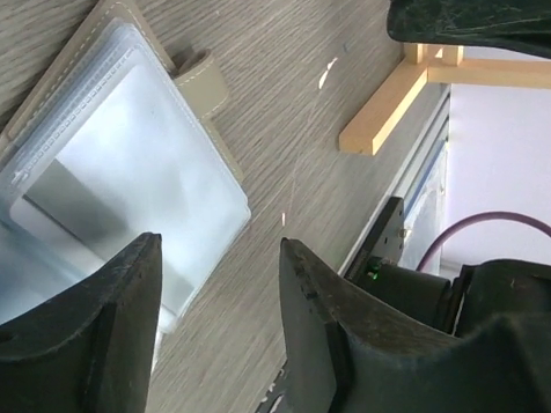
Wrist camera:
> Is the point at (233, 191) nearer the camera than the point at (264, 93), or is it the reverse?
The point at (233, 191)
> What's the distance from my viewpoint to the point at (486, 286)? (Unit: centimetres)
35.3 cm
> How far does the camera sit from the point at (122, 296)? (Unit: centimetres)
9.3 cm
